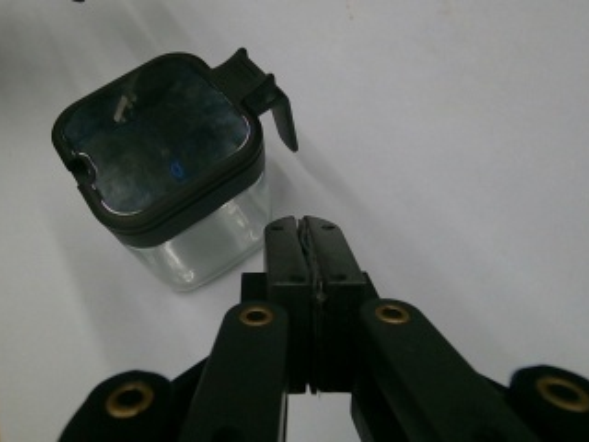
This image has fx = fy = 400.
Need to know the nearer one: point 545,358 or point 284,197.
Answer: point 545,358
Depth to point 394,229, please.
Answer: around 232 mm
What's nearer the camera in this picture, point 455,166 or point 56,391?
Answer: point 56,391
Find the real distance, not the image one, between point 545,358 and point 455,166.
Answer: around 113 mm
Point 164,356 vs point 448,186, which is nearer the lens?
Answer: point 164,356
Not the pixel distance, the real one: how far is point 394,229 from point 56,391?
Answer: around 198 mm
